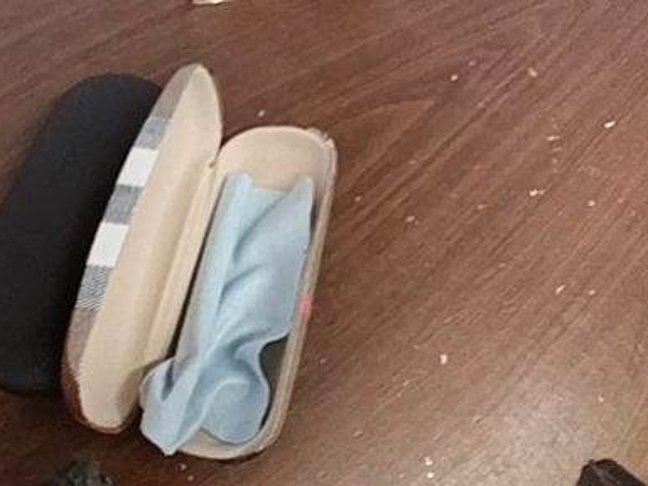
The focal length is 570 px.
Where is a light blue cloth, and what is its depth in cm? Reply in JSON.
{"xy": [211, 390], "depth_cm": 21.6}
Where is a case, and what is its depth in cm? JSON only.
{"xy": [147, 243], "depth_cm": 20.7}
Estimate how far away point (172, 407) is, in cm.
19.8
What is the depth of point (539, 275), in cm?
30.4
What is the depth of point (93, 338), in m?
0.17
